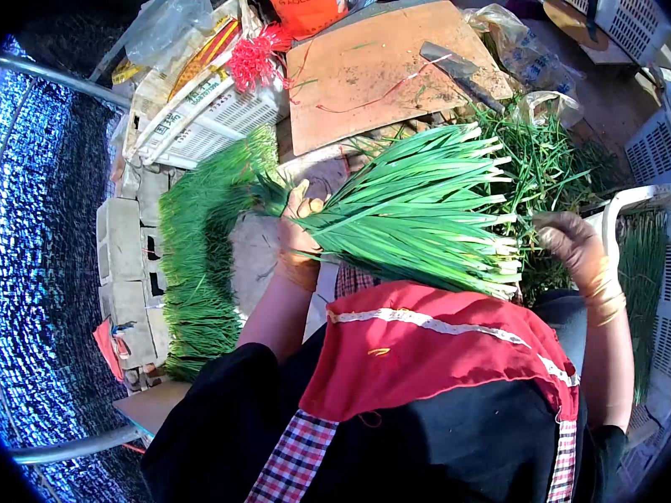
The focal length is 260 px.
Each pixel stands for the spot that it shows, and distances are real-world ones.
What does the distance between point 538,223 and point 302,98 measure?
62.6cm

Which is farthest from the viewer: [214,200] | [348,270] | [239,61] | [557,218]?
[214,200]

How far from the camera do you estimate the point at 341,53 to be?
1.823ft

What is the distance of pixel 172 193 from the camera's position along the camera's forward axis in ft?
3.560

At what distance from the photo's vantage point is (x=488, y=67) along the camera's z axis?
0.398 meters

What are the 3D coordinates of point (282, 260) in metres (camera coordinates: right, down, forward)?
(-0.077, 0.014, 0.372)

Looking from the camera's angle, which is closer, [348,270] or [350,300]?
[350,300]

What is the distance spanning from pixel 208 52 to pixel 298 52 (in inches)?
20.42

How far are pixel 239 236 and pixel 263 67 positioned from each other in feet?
2.126

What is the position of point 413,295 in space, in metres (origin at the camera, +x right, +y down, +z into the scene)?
(0.064, 0.037, 0.204)

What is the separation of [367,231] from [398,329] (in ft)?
0.537

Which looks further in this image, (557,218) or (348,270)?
(348,270)

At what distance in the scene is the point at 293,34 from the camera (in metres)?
0.623

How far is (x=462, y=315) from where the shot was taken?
0.184m

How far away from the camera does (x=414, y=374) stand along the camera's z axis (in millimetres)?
139

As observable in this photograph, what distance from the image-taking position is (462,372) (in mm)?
123

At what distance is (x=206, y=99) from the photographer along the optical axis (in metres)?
0.640

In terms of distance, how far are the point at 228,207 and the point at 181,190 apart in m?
0.354

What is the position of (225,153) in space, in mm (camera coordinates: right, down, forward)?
(-449, -392, 926)

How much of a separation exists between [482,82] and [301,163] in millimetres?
656

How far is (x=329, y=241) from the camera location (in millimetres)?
352

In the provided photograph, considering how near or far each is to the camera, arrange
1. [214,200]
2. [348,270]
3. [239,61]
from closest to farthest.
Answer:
[348,270], [239,61], [214,200]
